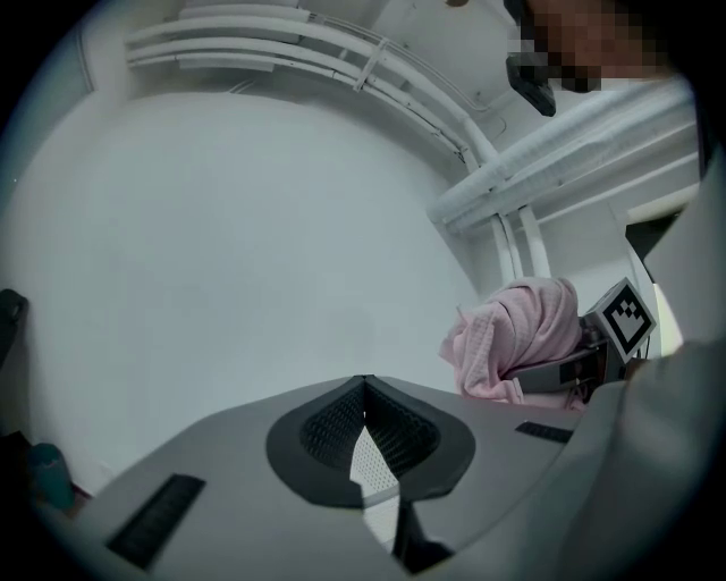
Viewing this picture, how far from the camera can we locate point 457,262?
109.5cm

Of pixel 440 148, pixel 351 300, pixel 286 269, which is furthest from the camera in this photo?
pixel 440 148

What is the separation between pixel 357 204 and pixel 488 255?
1072 millimetres

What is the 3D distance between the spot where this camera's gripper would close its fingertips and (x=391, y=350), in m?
0.646

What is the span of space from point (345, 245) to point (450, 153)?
1.788 meters

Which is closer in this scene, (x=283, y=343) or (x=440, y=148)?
(x=283, y=343)

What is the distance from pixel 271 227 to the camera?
0.589m

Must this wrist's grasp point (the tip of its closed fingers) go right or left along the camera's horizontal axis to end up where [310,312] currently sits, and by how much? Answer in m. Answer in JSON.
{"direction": "left", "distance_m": 0.195}

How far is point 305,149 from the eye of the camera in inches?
28.81

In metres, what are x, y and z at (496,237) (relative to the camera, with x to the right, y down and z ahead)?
(0.859, -0.344, 0.913)

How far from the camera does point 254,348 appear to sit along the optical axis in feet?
1.599

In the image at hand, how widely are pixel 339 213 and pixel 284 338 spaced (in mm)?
573

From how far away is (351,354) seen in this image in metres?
0.629

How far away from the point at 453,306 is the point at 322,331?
0.788 meters

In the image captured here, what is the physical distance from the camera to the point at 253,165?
59.1 cm

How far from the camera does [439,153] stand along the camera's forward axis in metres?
1.474

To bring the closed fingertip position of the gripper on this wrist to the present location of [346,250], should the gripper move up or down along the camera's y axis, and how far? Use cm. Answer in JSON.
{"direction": "up", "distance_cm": 22.7}

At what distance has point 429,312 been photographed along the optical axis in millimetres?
862

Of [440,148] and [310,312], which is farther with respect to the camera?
[440,148]

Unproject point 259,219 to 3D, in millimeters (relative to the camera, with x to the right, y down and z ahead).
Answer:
(-396, -275, 572)

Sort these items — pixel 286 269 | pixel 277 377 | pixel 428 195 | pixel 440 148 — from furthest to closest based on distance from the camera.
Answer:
1. pixel 440 148
2. pixel 428 195
3. pixel 286 269
4. pixel 277 377

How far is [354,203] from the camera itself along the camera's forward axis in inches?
31.07

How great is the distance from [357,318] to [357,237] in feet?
1.178

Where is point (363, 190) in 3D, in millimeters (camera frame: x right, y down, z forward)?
(5, -540, 837)

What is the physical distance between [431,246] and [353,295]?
2.047ft

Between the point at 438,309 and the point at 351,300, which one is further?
the point at 438,309

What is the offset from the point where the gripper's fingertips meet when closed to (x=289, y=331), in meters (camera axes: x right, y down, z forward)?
(-0.256, 0.086, 0.440)
